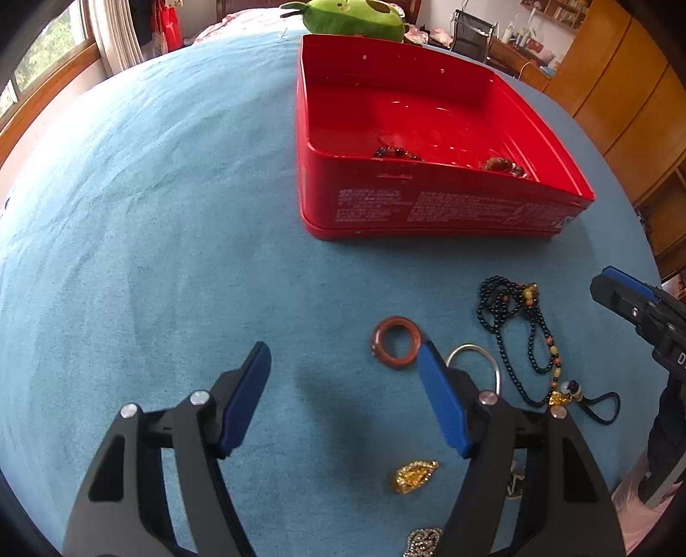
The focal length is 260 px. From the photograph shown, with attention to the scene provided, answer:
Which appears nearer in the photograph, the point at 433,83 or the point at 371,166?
the point at 371,166

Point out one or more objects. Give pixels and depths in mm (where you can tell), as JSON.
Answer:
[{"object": "silver hoop", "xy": [493, 364]}, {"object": "silver chain", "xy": [422, 542]}, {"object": "brown ring", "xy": [397, 343]}, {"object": "red tin", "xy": [429, 210], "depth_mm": 150}, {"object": "gold pendant", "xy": [414, 476], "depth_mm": 117}, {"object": "black bead necklace", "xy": [490, 291]}]

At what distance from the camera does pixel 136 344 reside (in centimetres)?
12.6

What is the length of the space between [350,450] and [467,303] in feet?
0.392

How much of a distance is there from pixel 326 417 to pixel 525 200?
187mm

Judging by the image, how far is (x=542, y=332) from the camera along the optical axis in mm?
165

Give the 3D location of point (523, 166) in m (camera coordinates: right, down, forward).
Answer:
(0.211, -0.138, 0.236)

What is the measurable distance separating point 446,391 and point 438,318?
0.278ft

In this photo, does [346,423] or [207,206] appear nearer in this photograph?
[346,423]

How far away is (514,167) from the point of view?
0.742 feet

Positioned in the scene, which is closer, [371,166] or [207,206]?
[371,166]

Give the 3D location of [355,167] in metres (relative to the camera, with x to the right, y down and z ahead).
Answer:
(0.005, -0.052, 0.112)

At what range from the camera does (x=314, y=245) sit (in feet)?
0.547

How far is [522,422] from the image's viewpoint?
0.201 feet

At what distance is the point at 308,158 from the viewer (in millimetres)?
114

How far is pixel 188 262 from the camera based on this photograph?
0.151 meters

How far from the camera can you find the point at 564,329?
0.170m

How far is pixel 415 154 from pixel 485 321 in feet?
0.511
